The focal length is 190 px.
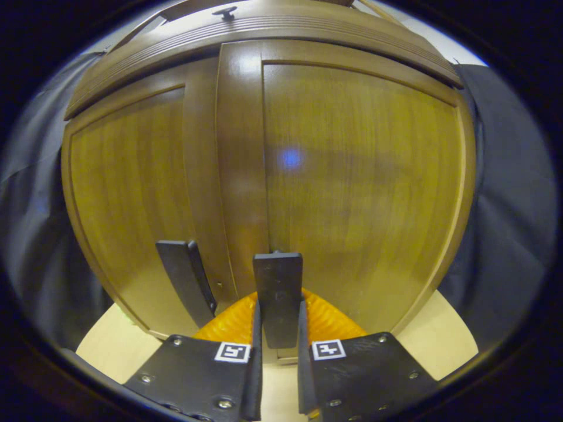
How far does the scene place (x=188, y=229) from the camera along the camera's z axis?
0.137 meters

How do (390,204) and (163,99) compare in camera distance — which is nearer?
(163,99)

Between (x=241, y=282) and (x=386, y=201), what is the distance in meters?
0.151

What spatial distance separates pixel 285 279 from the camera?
0.348 feet

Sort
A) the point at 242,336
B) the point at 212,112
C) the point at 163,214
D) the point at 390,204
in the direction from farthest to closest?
1. the point at 390,204
2. the point at 163,214
3. the point at 212,112
4. the point at 242,336

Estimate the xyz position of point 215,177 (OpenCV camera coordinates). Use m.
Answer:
(-0.042, -0.024, 0.113)

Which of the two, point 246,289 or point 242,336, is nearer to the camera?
point 242,336

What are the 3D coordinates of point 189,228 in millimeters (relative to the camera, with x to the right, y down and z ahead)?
(-74, 16, 137)

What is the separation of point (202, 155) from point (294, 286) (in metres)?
0.109

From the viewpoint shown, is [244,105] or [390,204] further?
[390,204]

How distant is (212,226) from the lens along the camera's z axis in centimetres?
12.4

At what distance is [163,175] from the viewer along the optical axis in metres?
0.122

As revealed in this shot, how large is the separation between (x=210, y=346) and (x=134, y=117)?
187 millimetres

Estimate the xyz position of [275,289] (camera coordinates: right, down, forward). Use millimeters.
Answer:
(-4, 55, 106)

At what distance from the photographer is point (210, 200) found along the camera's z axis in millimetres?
118

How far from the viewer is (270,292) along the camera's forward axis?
0.106m

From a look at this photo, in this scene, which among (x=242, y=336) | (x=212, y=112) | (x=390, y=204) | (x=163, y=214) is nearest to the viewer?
(x=242, y=336)

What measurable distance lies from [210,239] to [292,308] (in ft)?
0.258

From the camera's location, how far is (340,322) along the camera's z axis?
8.0 centimetres

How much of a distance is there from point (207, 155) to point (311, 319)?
0.126 meters

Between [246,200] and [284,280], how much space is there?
0.062 m

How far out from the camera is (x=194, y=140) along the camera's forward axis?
4.01 inches

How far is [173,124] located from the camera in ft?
0.358
